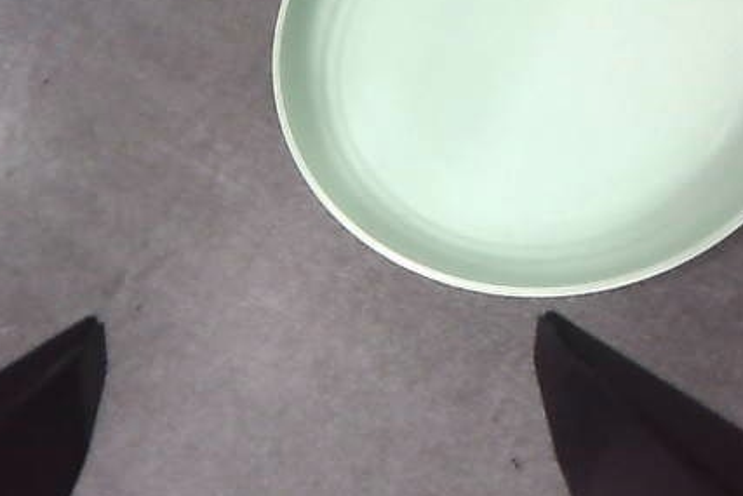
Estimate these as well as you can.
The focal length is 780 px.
### Which vertical rule-of-thirds line is the green plate at column 555, row 33 nearer to: left or right?
right

### Would the green plate at column 555, row 33 appear on the right or left if this photo were shown unmirrored?
right

